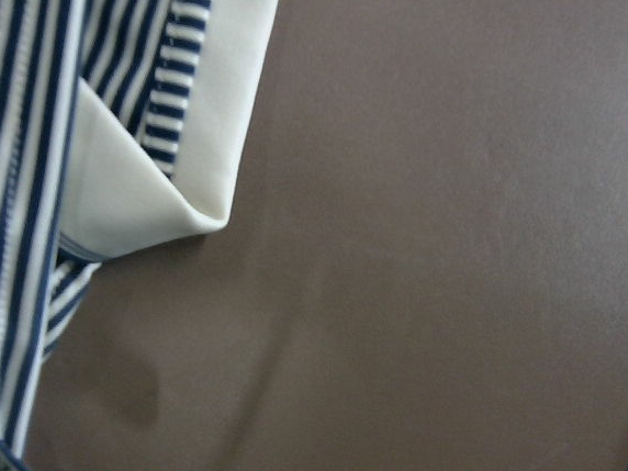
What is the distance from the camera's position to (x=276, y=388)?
187mm

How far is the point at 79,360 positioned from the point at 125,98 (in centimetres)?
8.6

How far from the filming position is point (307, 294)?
7.30 inches

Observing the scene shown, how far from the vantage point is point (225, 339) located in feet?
0.586

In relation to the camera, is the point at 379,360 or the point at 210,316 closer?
the point at 210,316

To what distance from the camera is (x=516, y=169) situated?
20.4 cm

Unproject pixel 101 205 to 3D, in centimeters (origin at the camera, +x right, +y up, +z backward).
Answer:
(-6.2, 0.9, -14.8)

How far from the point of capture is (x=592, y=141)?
8.41 inches

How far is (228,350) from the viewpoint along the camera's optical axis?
179 millimetres

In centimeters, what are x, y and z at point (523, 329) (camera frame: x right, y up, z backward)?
(8.9, -4.0, -21.7)

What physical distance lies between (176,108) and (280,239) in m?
0.056

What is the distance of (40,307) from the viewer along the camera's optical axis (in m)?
0.151

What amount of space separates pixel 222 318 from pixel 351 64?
100 millimetres

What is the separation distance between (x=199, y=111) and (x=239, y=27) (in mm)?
29

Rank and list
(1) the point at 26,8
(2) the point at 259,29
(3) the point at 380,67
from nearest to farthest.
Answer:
(1) the point at 26,8
(2) the point at 259,29
(3) the point at 380,67

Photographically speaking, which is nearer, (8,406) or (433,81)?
(8,406)

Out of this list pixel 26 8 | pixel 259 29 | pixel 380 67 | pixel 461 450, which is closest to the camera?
pixel 26 8

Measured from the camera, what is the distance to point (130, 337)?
0.169 metres

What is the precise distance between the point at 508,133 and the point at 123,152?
14.3 cm

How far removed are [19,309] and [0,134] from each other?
51 mm

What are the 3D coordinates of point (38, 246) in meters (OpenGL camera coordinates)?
(-0.080, -0.003, -0.147)

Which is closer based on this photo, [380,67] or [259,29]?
[259,29]

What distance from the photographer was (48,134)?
14.3cm
